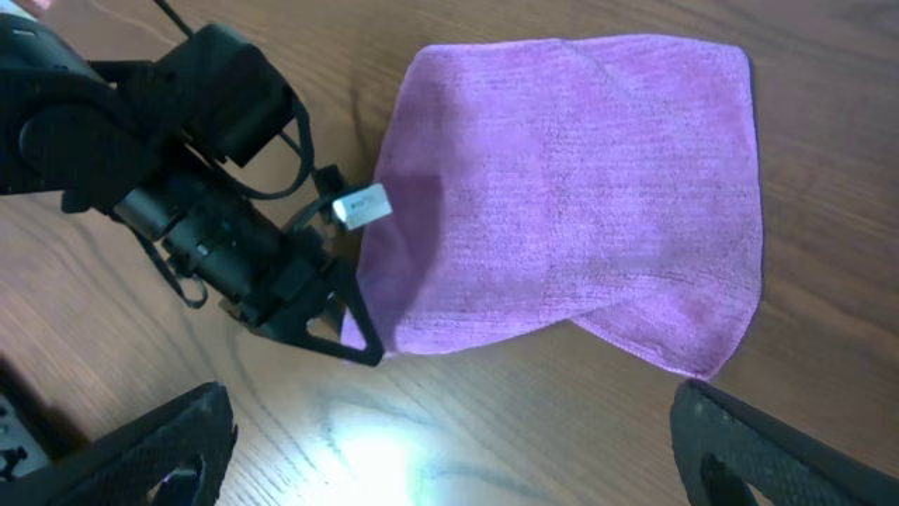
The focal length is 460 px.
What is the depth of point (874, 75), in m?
0.33
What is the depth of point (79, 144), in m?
0.20
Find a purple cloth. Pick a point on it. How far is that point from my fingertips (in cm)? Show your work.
Where the fingertips would meet: at (444, 418), depth ≈ 9.5 cm
Purple cloth: at (566, 173), depth ≈ 36.5 cm
Forward = object depth − fingertip depth = 36.5 − 9.5 = 27.0 cm
Right of the fingertips ≈ 9.8 cm
Down from the fingertips ≈ -9.7 cm
Total distance = √(forward² + right² + down²) = √(27.0² + 9.8² + (-9.7)²) = 30.3 cm
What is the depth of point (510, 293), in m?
0.35
